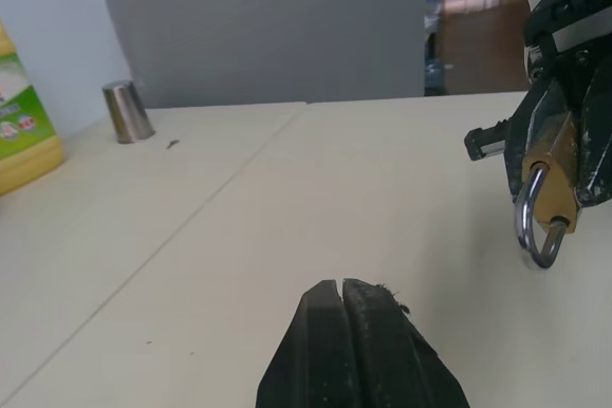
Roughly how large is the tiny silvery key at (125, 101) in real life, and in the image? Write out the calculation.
Physical span: about 7.9 cm
Endpoints: (119, 80), (137, 140)
Apparent span = sqrt((137 - 119)^2 + (140 - 80)^2) = 63 px
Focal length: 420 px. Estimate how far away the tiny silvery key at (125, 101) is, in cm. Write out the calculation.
Distance = focal length * physical span / apparent span = 420 * 7.9 / 63 = 52.7 cm
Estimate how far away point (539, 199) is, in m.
0.12
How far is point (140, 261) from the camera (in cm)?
34.4
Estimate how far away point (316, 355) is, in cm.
6.7
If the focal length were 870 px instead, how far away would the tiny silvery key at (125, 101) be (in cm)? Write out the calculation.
Distance = focal length * physical span / apparent span = 870 * 7.9 / 63 = 109.1 cm
